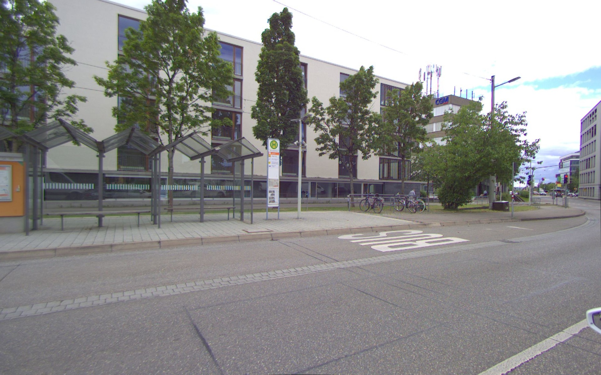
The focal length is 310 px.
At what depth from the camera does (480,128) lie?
17.6 meters

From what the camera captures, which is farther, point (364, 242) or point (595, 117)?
point (595, 117)

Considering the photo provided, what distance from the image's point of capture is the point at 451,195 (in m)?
19.6

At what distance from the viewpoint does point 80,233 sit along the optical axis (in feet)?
25.6

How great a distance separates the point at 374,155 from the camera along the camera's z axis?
113 feet

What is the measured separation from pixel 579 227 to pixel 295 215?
1218 cm

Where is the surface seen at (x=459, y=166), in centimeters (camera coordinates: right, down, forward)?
(913, -129, 1791)

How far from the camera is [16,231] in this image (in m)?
7.85

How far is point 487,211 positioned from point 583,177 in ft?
271

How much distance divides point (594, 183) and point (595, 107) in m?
16.1

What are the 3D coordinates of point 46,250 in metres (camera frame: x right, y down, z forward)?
(-5.29, 1.21, 6.36)

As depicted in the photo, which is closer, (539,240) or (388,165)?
(539,240)

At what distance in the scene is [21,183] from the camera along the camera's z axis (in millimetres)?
8074

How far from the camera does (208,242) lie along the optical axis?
8.06 meters

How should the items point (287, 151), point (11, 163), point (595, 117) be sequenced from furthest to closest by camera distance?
point (595, 117) > point (287, 151) > point (11, 163)

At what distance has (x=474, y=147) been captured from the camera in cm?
1873

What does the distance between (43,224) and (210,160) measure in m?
19.3

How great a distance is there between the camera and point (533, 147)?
17.9m

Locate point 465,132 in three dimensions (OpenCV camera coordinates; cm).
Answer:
(935, -315, 1767)

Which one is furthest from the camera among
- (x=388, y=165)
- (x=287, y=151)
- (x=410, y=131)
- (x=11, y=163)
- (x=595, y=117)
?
(x=595, y=117)

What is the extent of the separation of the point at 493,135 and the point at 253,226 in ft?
49.0

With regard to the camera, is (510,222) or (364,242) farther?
(510,222)

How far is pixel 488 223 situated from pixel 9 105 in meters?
21.7
